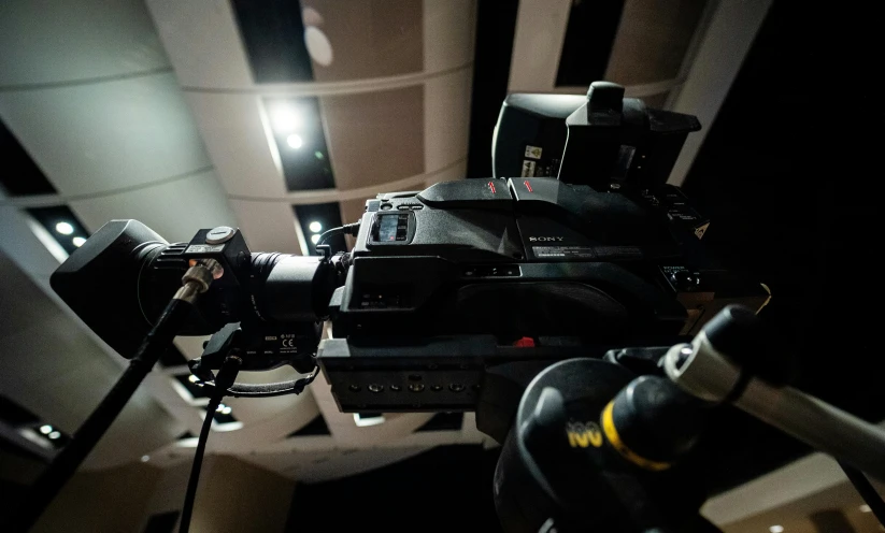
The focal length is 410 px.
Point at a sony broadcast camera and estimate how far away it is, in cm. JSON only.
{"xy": [455, 264], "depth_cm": 34.3}
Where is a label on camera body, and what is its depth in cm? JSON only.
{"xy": [587, 253], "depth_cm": 35.2}
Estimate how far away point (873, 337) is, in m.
0.512
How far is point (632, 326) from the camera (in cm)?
33.7
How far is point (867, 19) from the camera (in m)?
0.507
